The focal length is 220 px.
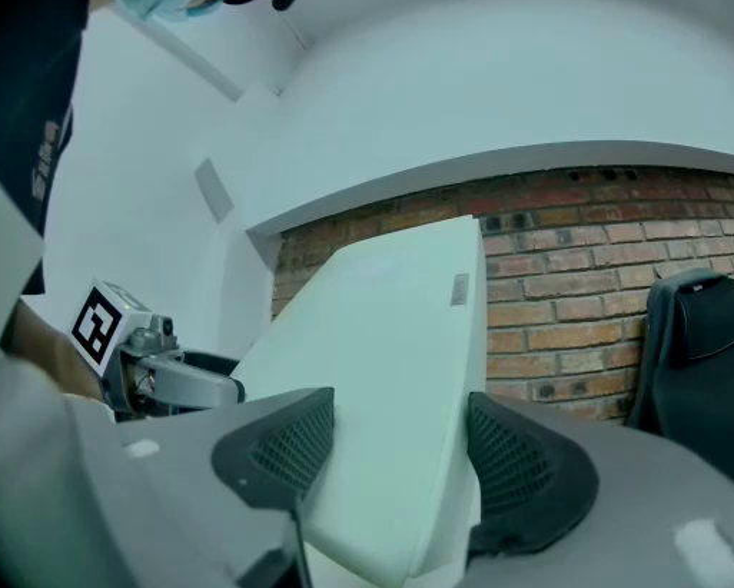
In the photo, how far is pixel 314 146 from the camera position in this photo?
2.109ft

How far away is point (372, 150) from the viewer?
51.0 cm

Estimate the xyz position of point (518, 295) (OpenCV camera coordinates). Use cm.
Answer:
(34.4, 0.5, 42.1)

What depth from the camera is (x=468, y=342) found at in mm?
103

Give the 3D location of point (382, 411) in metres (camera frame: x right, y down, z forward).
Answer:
(0.007, 0.058, 0.100)

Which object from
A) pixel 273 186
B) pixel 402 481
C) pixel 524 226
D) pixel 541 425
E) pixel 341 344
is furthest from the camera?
pixel 273 186

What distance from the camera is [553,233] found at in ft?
1.288

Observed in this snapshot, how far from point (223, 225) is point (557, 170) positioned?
1.127 m

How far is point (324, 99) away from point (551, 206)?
3.006ft

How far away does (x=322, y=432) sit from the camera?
0.090m

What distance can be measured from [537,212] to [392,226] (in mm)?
397

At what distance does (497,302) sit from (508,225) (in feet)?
0.652

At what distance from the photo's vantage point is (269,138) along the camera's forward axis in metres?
0.844

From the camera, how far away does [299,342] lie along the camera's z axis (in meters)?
0.161

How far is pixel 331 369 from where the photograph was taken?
0.129 meters

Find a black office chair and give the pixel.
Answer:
(703, 346)

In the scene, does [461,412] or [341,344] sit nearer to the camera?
[461,412]

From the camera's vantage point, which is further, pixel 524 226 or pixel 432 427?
pixel 524 226
